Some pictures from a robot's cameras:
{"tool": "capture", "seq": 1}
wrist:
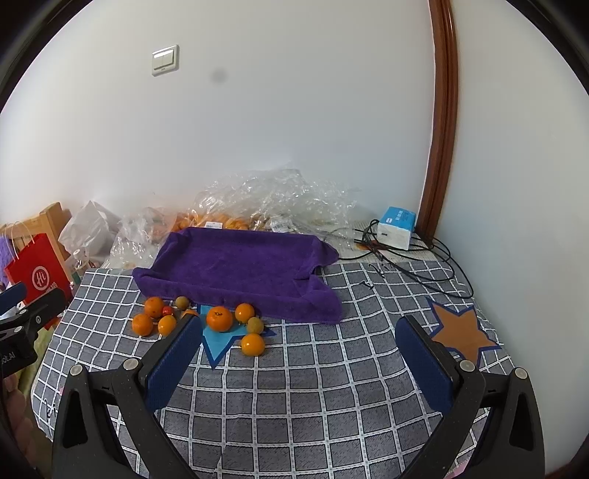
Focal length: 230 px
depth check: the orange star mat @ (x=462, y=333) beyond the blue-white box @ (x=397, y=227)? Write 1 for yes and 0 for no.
0
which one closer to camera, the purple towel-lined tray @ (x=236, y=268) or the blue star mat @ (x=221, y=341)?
the blue star mat
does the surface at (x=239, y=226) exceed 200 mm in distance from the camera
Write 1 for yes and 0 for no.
1
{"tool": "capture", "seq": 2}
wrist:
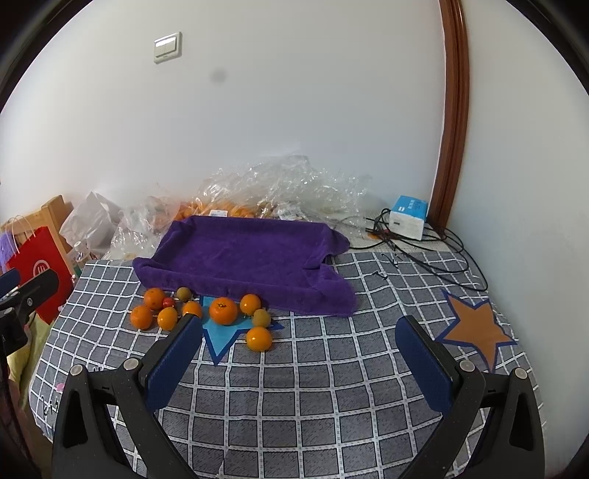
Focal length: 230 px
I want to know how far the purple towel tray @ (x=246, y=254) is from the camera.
roughly 443 mm
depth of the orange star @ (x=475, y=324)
roughly 284 mm
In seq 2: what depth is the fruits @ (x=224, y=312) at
roughly 298 mm
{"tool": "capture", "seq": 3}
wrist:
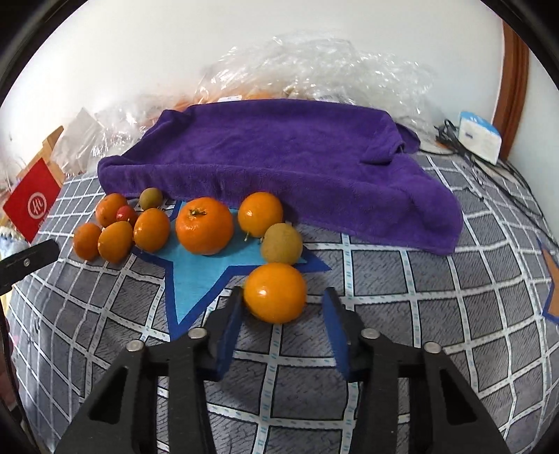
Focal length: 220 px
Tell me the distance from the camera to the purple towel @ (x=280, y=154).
roughly 223 mm
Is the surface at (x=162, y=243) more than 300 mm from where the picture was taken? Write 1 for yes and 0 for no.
0
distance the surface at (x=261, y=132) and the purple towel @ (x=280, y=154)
roughly 73 mm
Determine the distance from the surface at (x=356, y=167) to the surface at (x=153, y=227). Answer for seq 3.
roughly 193 mm
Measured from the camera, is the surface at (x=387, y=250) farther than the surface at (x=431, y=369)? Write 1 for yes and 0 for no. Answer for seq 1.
1
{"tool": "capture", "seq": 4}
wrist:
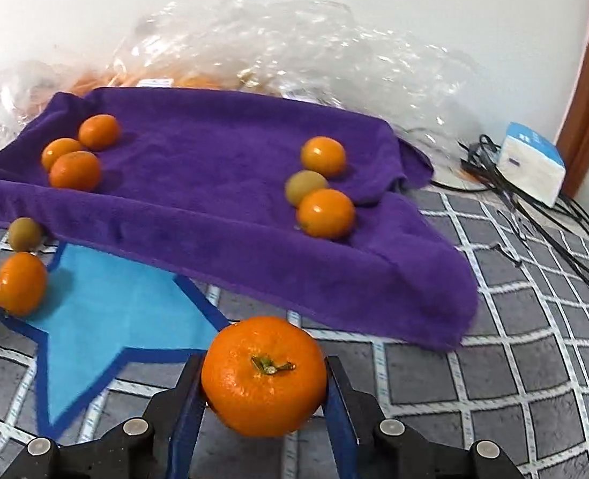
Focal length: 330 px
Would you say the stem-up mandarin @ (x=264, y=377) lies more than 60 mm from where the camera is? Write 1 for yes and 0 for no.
1
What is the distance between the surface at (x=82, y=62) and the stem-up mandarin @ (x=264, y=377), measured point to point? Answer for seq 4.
roughly 569 mm
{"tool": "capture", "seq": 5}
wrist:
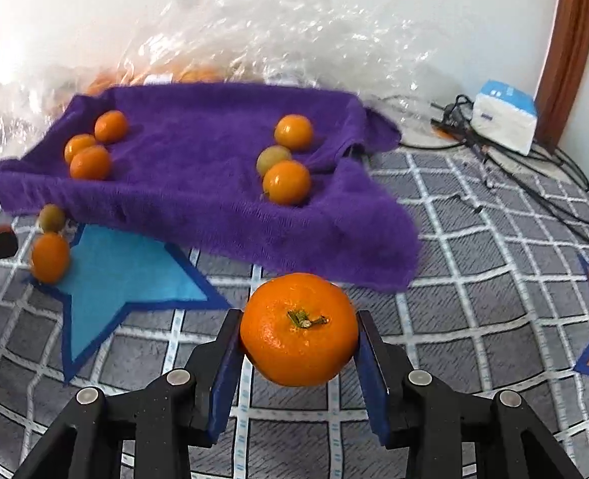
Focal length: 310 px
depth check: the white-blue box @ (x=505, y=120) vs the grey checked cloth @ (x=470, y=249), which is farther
the white-blue box
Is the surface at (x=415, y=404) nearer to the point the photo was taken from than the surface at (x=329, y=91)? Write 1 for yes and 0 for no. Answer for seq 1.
1
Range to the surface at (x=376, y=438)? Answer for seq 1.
roughly 191 mm
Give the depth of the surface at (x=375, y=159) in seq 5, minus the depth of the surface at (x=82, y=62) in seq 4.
-129 mm
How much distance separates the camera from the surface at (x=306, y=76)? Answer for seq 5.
roughly 334 mm
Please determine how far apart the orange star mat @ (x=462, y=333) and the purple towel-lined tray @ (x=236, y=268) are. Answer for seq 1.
roughly 464 mm
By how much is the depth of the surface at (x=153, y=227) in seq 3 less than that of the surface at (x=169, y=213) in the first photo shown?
418 mm
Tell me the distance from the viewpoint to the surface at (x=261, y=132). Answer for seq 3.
roughly 267 mm
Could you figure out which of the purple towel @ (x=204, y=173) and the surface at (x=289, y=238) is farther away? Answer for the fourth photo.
the purple towel @ (x=204, y=173)
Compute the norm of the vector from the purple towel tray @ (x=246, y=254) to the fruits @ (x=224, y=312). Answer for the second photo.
roughly 165 mm
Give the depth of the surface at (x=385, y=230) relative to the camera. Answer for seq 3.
roughly 140 mm
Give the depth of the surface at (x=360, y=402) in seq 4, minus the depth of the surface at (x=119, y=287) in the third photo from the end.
-47 mm
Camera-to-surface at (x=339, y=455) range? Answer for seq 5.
roughly 115 mm
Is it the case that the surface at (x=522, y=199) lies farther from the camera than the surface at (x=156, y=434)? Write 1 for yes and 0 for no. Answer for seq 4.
1
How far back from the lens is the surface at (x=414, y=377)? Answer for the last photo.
roughly 74 mm
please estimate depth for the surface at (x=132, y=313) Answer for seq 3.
roughly 119 mm
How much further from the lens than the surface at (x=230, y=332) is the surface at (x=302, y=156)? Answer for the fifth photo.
roughly 169 mm
